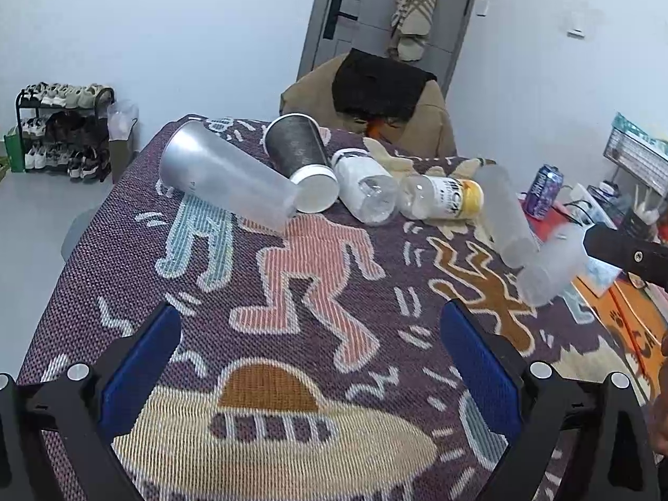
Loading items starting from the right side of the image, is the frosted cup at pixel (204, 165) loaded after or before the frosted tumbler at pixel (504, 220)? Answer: after
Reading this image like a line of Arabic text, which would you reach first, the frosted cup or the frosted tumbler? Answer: the frosted tumbler
